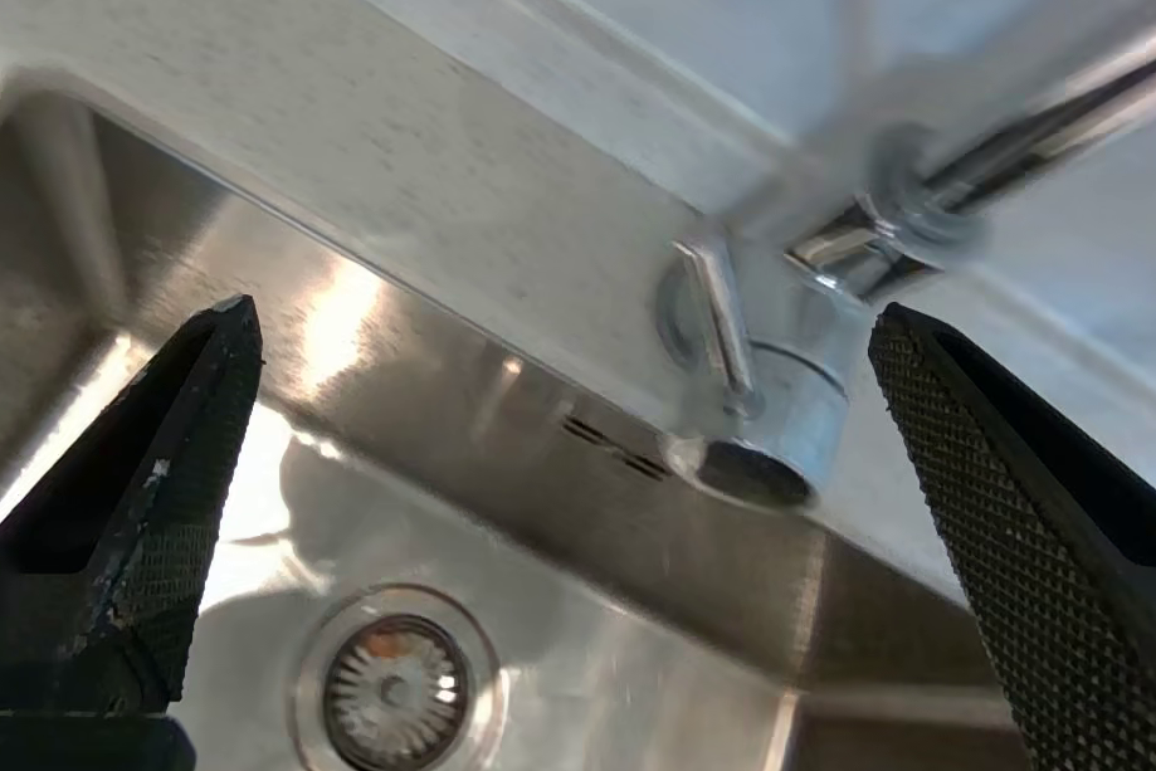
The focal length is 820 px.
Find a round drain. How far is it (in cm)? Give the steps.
Position in the image: (398, 698)
Edges: (297, 686), (495, 684)
Apparent size = √((495 - 297)² + (686 - 684)²) = 198 px
Physical size ≈ 11.1 cm
Distance = focal length × physical size / apparent size = 820 × 11.1 / 198 = 46.0 cm
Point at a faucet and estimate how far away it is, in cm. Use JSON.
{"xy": [767, 302], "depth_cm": 23.9}
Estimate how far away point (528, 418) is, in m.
0.35
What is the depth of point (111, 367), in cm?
45.4
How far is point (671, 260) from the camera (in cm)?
33.0
